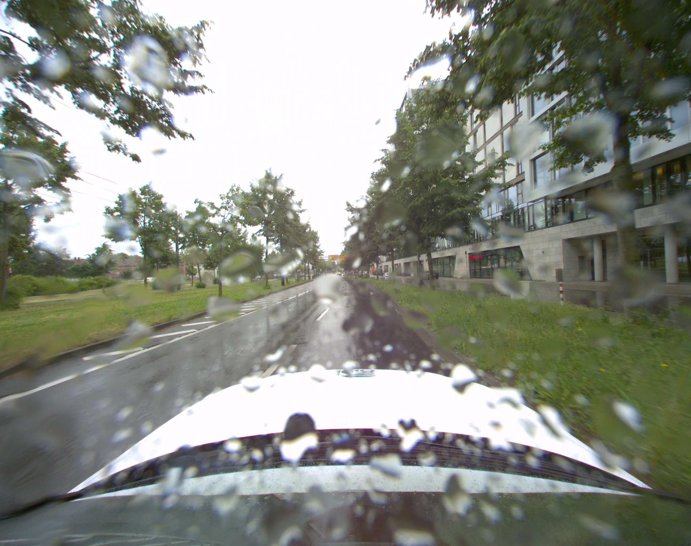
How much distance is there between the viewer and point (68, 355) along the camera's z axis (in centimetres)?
489

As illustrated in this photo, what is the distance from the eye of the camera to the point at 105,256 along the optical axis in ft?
108

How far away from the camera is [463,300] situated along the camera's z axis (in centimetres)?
936

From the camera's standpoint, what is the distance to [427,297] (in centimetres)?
1081

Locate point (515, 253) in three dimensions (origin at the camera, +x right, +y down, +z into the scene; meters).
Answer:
(17.52, -1.82, 27.41)

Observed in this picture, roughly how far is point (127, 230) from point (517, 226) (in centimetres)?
3739

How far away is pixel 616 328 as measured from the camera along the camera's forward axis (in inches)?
182

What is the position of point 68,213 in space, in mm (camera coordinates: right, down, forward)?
(-18644, -3789, 17090)

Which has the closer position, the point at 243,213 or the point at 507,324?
the point at 507,324

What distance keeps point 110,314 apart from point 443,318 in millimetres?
13360

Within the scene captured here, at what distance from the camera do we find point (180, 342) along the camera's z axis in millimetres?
6271

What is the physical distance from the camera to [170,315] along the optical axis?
9571 millimetres

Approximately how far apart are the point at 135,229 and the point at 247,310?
18587 millimetres

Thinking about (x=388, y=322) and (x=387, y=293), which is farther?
(x=387, y=293)

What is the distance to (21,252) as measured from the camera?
75.0ft

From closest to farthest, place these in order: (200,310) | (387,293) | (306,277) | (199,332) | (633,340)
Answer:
1. (633,340)
2. (199,332)
3. (200,310)
4. (387,293)
5. (306,277)

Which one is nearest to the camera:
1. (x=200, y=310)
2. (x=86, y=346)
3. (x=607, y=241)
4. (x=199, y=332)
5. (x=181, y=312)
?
(x=86, y=346)

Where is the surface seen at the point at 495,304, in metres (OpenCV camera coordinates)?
(4.06, 0.93, 7.24)

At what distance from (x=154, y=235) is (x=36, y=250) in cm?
1296

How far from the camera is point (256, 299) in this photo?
1597 centimetres

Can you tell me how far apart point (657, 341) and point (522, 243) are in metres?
24.8

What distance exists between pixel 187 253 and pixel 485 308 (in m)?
56.9

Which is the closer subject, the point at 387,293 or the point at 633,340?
the point at 633,340
